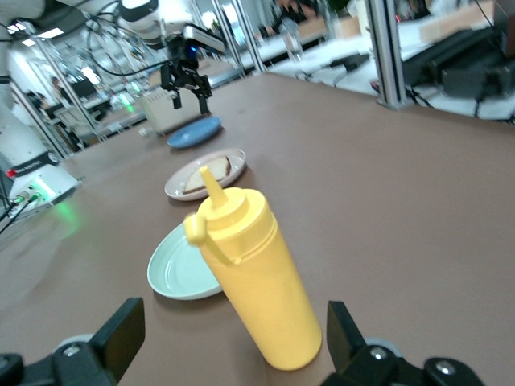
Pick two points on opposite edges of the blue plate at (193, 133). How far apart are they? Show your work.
True span: about 18.9 cm
Edges: (170, 146), (221, 121)
Span in pixels = sqrt((221 - 170)^2 + (146 - 121)^2) = 57 px
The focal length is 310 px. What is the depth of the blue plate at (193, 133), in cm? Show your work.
Distance = focal length * true span / span in pixels = 310 * 18.9 / 57 = 102.8 cm
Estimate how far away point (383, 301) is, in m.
0.31
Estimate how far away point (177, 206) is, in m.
0.66
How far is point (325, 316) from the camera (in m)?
0.32
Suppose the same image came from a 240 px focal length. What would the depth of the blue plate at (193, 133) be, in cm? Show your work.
Distance = focal length * true span / span in pixels = 240 * 18.9 / 57 = 79.6 cm
